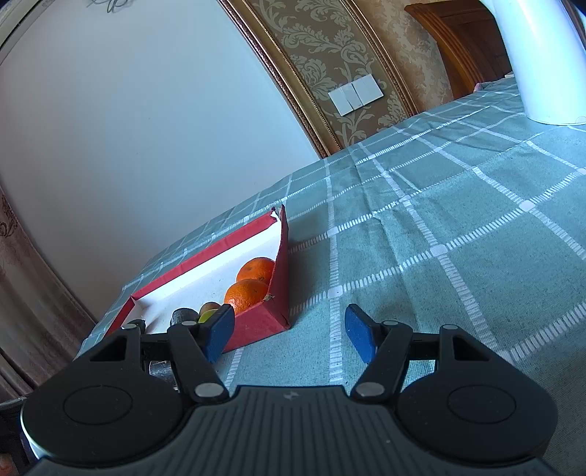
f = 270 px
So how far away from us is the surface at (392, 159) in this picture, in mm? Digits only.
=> 394
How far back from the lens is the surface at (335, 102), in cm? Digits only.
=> 77.8
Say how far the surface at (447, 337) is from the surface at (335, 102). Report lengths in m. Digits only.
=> 0.858
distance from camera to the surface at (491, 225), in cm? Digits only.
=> 17.1
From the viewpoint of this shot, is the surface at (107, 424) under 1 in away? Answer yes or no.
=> No.
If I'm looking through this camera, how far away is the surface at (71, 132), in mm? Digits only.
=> 752
